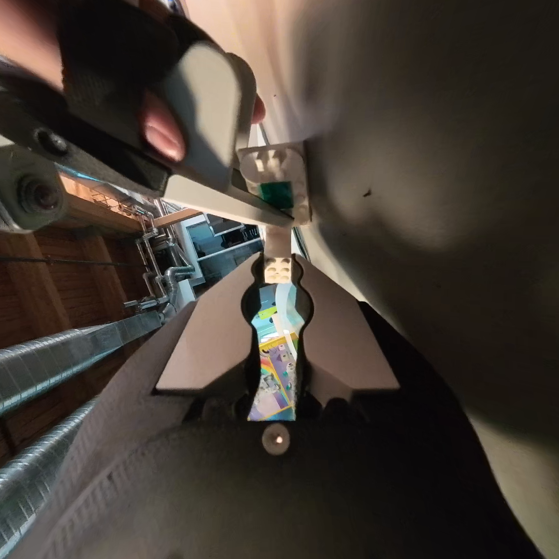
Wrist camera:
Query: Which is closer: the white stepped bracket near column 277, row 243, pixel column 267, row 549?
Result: pixel column 267, row 549
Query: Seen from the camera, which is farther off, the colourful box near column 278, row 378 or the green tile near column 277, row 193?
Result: colourful box
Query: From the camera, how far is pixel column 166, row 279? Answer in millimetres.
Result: 4834
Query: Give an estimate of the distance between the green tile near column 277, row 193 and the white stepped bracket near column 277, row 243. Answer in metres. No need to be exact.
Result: 0.03
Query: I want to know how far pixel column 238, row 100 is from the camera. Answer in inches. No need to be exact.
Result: 4
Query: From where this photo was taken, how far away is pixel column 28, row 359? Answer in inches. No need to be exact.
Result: 75
